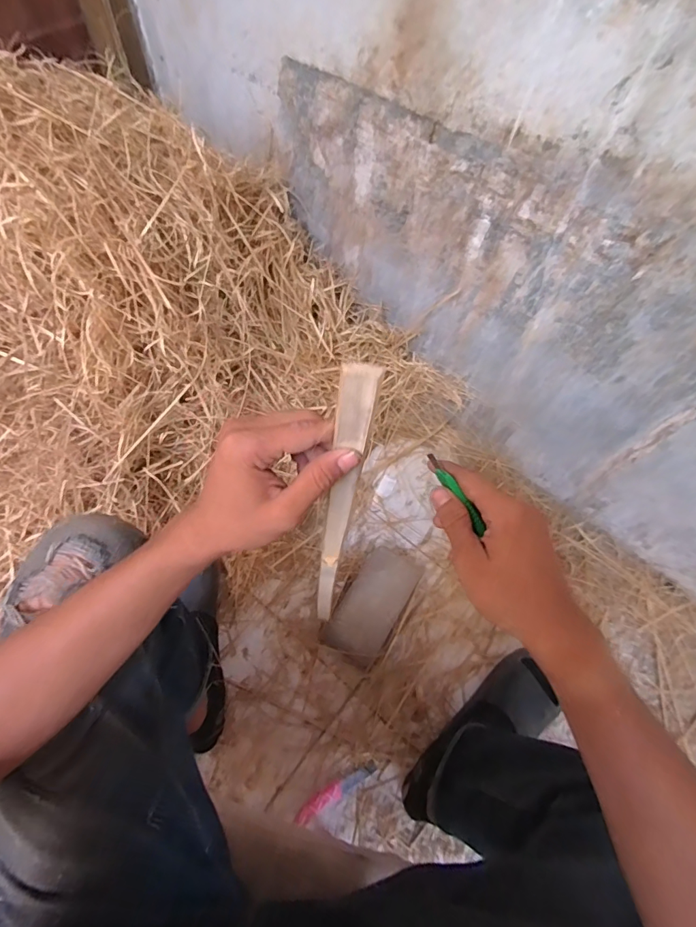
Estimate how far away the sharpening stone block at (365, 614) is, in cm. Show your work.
Opposite edges: (405, 552), (343, 654)
Real size ~ 22.8 cm
Size in the image = sqrt((405 - 343)**2 + (654 - 552)**2) = 119 px
Focal length ~ 440 px
Depth = focal length * real size / size in the image = 440 * 22.8 / 119 = 84.3 cm
